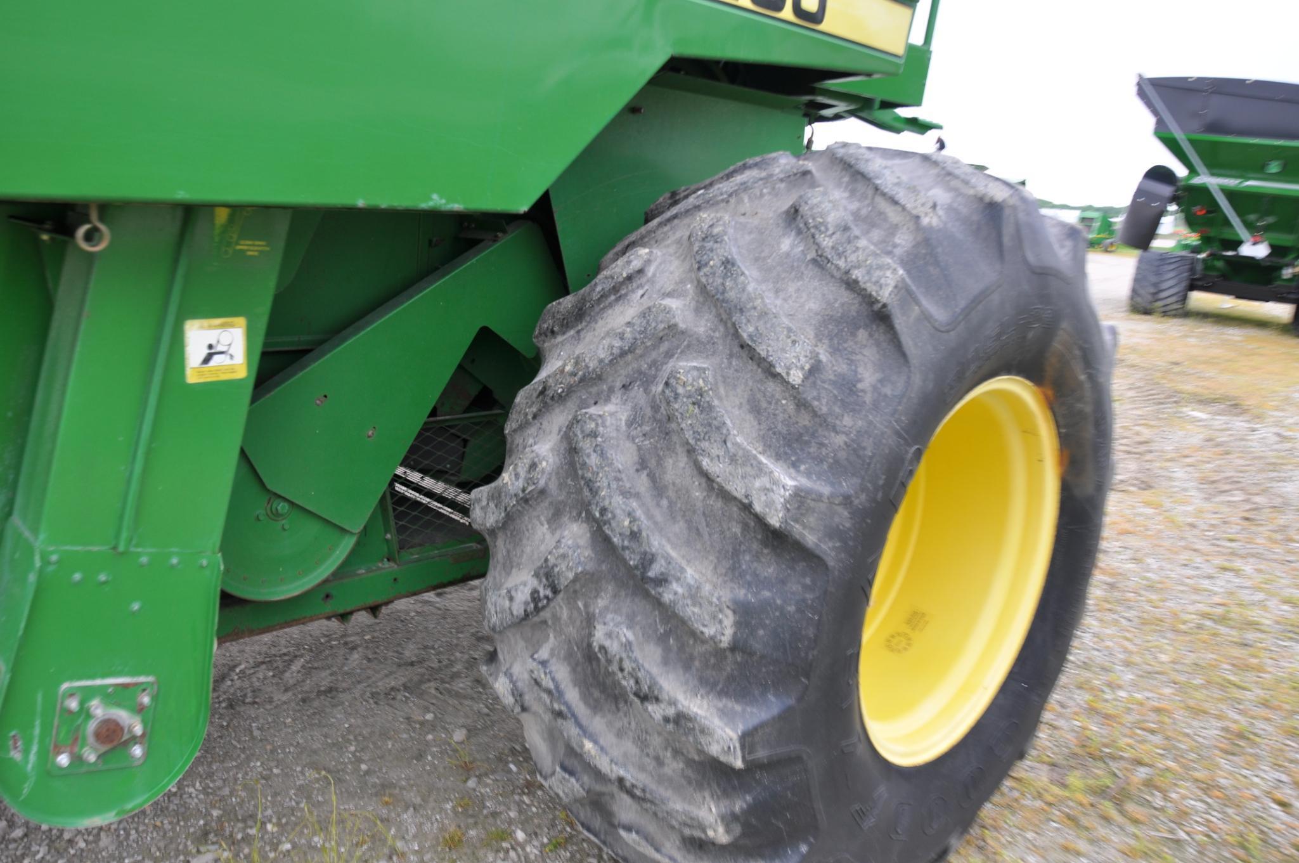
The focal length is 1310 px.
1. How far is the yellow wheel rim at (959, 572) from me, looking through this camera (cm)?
282.1 centimetres from the camera.
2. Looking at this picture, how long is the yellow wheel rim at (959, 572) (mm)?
About 850 millimetres, I think.
